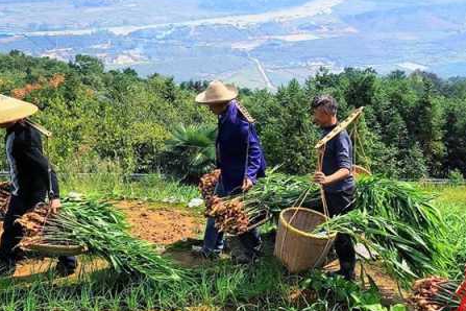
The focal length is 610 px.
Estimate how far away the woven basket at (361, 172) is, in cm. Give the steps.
Edge pixels: (352, 173), (371, 173)
Actual size ≈ 18.3 cm
Apparent size = 371 - 352 = 19 px
Distance = focal length * actual size / apparent size = 610 * 18.3 / 19 = 587.5 cm
